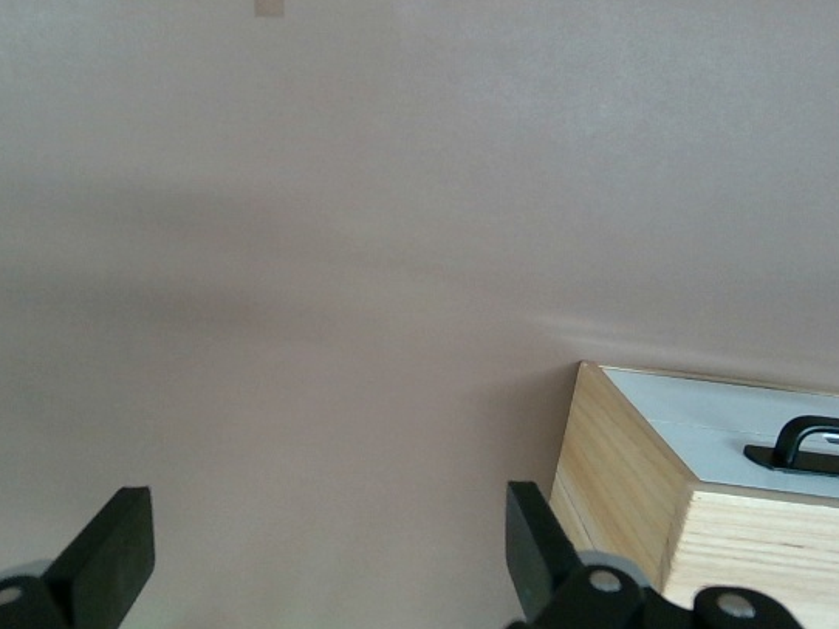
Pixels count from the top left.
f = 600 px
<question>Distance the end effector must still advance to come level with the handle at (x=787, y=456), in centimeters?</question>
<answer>~22 cm</answer>
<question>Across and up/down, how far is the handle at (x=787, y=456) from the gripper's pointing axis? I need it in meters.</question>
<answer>right by 0.28 m / down by 0.08 m</answer>
